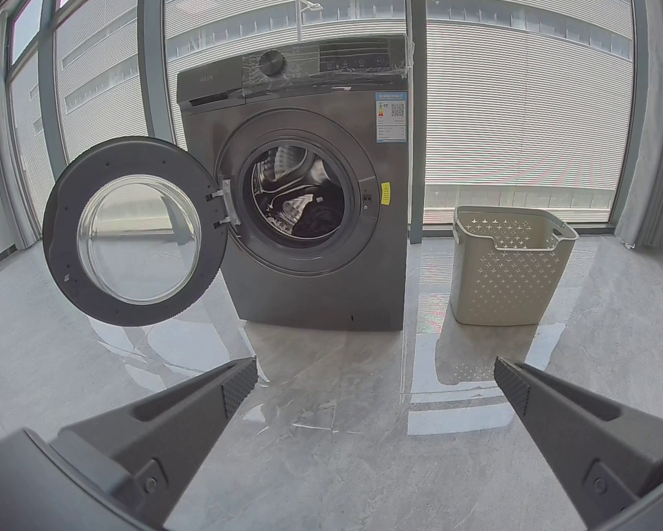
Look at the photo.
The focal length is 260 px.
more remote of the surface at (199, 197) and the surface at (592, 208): the surface at (592, 208)
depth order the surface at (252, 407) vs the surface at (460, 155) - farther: the surface at (460, 155)
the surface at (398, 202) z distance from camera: 22.7 inches
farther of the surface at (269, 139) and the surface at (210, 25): the surface at (210, 25)
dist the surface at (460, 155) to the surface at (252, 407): 54.3 inches
